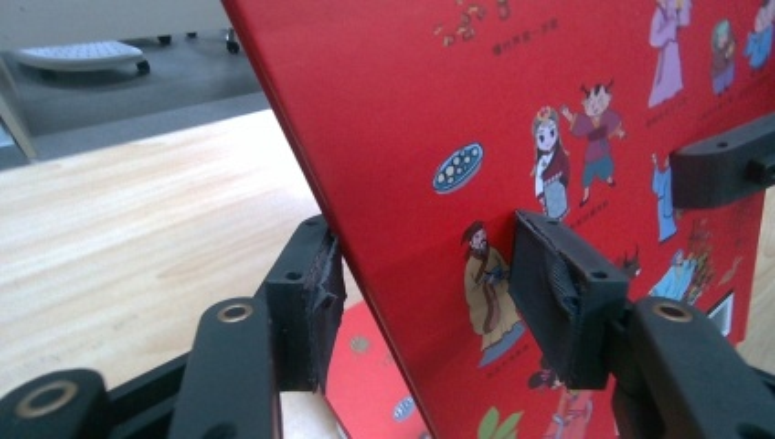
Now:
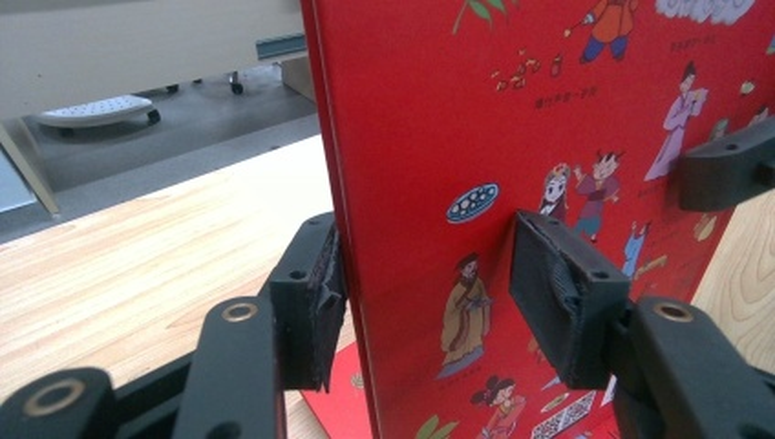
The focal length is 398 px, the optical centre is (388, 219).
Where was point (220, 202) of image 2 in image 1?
[217, 154]
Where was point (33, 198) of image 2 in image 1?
[10, 140]
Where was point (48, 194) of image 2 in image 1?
[26, 138]
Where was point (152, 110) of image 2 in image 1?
[142, 61]
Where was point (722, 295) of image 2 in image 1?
hidden
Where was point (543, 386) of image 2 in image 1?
hidden
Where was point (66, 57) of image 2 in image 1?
out of view
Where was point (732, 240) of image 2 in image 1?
hidden
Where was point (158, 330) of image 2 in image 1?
[148, 279]
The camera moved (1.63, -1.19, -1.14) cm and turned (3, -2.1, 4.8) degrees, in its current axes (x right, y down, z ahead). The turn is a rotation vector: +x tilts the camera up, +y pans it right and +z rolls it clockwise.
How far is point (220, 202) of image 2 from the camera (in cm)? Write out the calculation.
In image 1: (217, 154)
Lens distortion: small
Without the rotation = (217, 154) rotated by (-3, 2.1, -4.8) degrees = (231, 190)
Disparity in y = 190 − 202 = -12 px
Pixels from centre = 190 − 219 = -29 px
Depth = (focal length × move down − pixels from centre × move ahead) / disparity = (398 × (-1.19) − (-29) × (-1.14)) / (-12) = (-473.62 − 33.06) / (-12) = -506.68 / (-12) = 42.2 cm
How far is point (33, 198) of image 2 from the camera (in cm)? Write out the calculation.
In image 1: (10, 140)
Lens distortion: small
Without the rotation = (10, 140) rotated by (-3, 2.1, -4.8) degrees = (35, 194)
Disparity in y = 194 − 198 = -4 px, too small to triangulate
Estimated depth ≈ 120.1 cm
